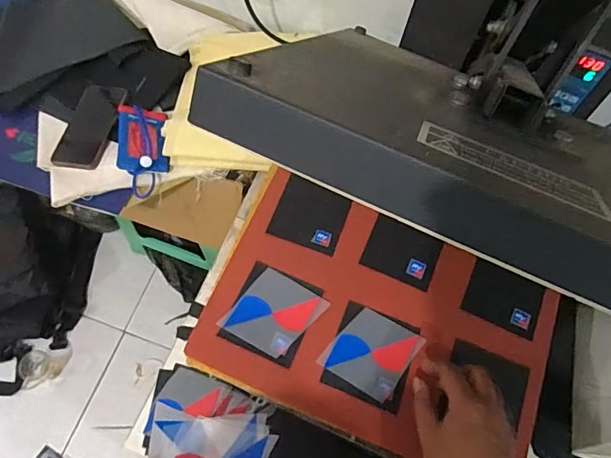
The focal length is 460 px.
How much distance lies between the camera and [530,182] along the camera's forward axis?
0.878 feet

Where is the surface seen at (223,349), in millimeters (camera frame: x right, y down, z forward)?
(-93, 136, 514)

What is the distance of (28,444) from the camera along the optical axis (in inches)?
44.96

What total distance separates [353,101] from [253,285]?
298 millimetres

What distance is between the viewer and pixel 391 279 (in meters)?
0.556

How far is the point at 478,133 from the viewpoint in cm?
32.1

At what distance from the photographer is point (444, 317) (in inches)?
21.29

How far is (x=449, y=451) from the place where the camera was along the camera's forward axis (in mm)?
410

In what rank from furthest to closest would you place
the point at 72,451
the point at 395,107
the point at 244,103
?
the point at 72,451 > the point at 395,107 > the point at 244,103

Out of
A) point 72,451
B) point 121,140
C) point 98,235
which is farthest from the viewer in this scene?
point 98,235

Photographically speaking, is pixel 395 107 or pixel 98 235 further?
pixel 98 235

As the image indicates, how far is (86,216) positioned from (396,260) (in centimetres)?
103.2

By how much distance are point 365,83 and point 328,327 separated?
286 mm

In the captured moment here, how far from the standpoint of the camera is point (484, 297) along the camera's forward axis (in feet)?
1.807

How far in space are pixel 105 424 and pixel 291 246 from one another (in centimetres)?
93.3

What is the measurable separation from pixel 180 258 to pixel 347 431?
884mm

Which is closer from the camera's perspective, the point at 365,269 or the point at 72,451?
the point at 365,269

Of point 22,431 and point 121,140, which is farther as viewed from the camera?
point 22,431

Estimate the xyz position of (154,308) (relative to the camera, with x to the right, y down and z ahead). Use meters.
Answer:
(-0.424, 0.225, 1.285)

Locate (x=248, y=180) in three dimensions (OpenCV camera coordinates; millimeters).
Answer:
(-95, -81, 754)

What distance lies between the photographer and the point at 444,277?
556 millimetres

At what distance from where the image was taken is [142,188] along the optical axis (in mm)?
725

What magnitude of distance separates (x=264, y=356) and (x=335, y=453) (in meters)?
0.224
